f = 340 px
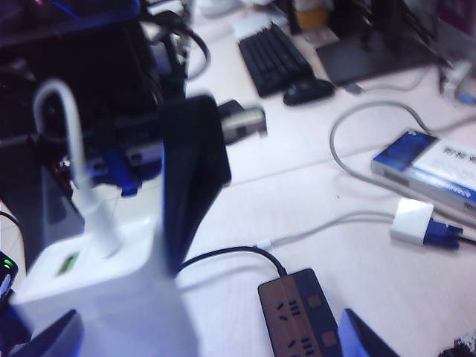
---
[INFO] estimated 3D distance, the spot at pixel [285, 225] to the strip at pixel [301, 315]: 162 mm
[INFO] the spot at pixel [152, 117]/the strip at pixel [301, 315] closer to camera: the spot at pixel [152, 117]
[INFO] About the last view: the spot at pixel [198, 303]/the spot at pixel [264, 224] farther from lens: the spot at pixel [264, 224]
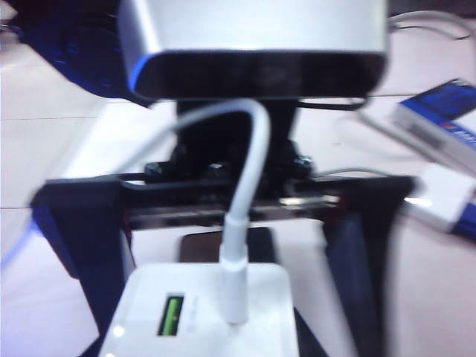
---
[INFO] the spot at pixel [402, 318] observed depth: 230 mm
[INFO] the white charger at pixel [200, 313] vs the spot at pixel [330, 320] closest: the white charger at pixel [200, 313]
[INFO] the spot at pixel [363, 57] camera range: 87 mm
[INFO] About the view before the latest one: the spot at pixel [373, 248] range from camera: 440 mm
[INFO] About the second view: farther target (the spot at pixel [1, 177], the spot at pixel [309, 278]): the spot at pixel [1, 177]
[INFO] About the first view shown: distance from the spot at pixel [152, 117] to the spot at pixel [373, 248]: 359 mm
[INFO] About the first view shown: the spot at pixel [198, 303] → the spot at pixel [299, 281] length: 146 mm
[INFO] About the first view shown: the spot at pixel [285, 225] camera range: 506 mm
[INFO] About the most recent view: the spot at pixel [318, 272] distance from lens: 257 mm
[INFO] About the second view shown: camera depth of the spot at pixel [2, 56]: 2512 mm
